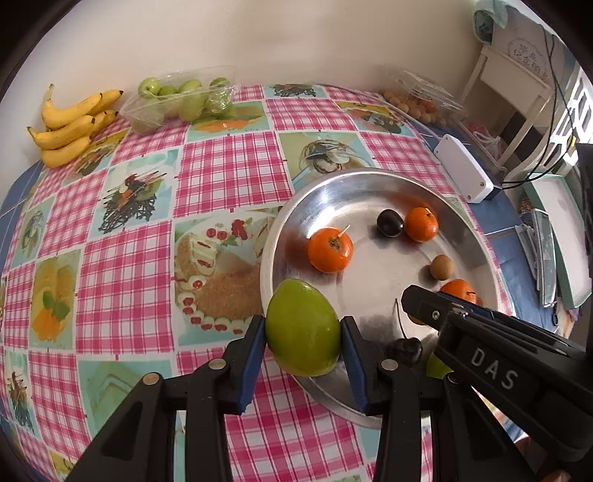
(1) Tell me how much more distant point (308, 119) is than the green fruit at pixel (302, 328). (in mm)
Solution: 185 mm.
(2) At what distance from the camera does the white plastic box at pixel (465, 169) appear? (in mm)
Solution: 250 mm.
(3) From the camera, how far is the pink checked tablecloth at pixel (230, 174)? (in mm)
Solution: 223 mm.
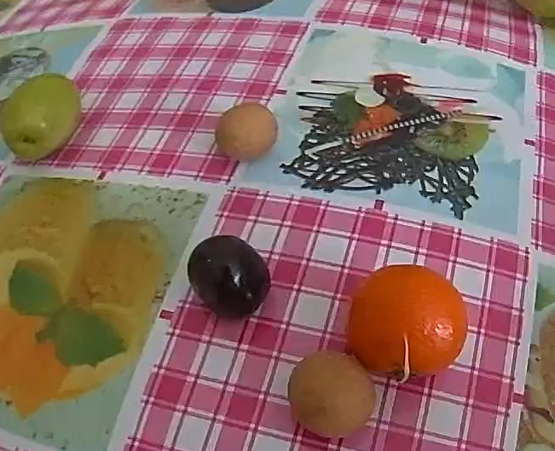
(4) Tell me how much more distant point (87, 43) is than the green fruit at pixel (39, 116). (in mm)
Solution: 79 mm.
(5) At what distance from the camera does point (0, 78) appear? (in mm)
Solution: 297 mm.
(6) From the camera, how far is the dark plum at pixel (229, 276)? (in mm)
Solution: 165 mm.
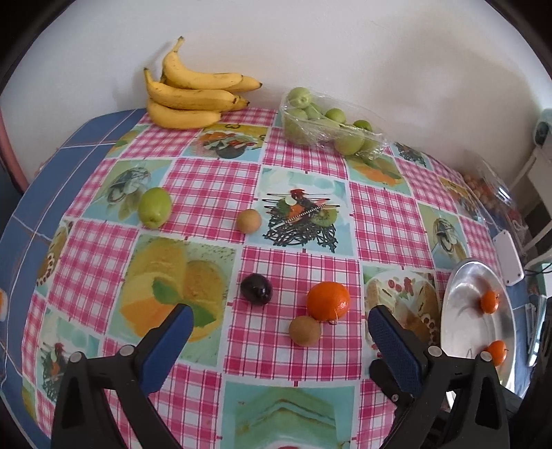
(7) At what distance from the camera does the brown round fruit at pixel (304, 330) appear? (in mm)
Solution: 153 mm.
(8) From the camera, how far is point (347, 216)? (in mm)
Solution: 245 mm.
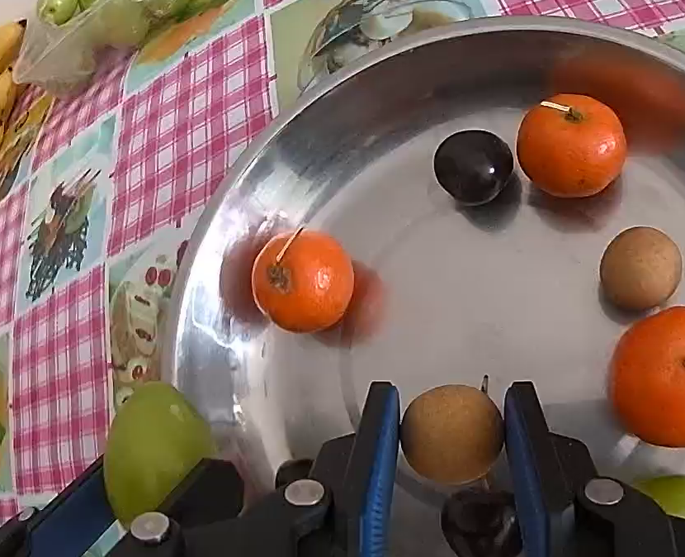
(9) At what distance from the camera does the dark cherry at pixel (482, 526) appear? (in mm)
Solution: 127 mm.
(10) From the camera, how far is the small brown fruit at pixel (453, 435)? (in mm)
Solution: 106 mm.
